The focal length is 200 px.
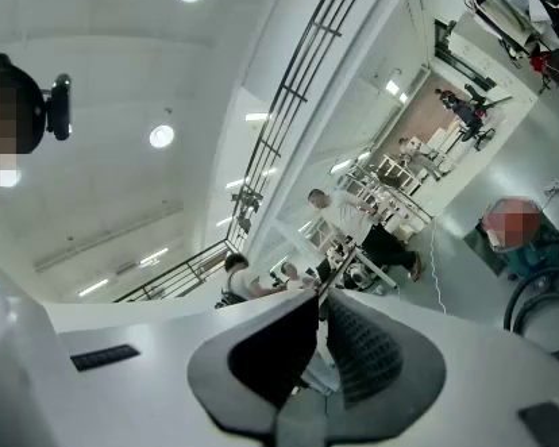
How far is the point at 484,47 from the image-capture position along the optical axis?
133.0 cm

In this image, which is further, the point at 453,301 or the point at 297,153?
the point at 297,153

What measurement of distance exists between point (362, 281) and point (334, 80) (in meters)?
3.449

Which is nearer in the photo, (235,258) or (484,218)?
(484,218)

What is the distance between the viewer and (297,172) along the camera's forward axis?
3866 millimetres

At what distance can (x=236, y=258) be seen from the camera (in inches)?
85.74

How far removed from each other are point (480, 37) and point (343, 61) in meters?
2.211

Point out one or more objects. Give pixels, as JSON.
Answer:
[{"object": "vacuum cleaner", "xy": [512, 227]}]

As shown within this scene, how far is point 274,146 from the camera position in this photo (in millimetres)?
4254

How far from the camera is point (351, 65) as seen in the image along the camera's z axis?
237.7 cm

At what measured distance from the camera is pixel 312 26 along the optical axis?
2588 mm

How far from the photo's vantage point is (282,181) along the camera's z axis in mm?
4200

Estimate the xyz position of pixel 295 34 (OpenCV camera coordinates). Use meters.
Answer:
(0.144, -3.538, 2.884)

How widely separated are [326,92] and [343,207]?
6.588 ft

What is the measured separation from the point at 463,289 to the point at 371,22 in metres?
3.508

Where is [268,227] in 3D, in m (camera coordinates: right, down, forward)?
(-0.284, 0.104, 5.096)

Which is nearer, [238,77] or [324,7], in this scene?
[324,7]

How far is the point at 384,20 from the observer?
1.764 metres
